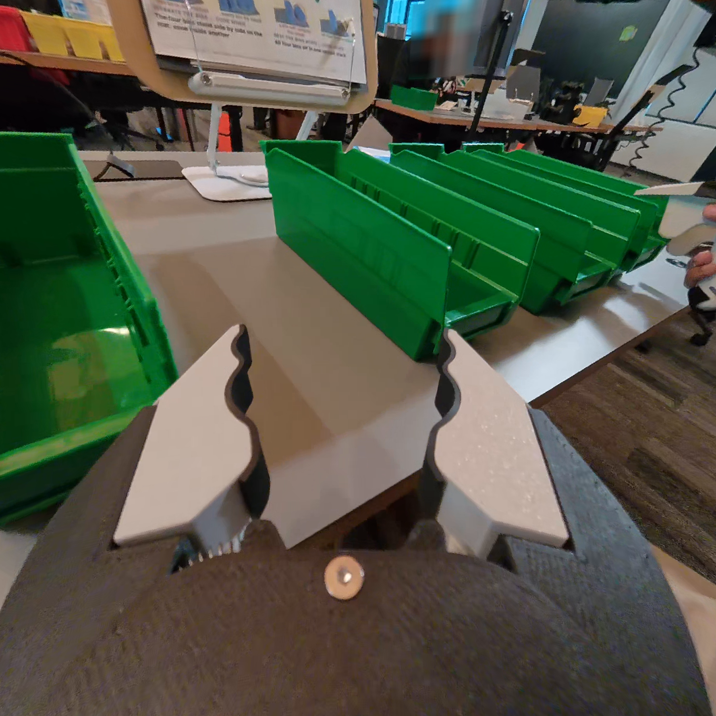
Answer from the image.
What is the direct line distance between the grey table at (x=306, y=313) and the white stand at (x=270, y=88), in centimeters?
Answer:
32
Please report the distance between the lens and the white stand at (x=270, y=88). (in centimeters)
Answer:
40
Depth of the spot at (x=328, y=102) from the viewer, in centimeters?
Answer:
46
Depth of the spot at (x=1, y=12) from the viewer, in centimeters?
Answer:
101
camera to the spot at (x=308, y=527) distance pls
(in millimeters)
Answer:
168
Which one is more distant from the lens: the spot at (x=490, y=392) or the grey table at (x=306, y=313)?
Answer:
grey table at (x=306, y=313)
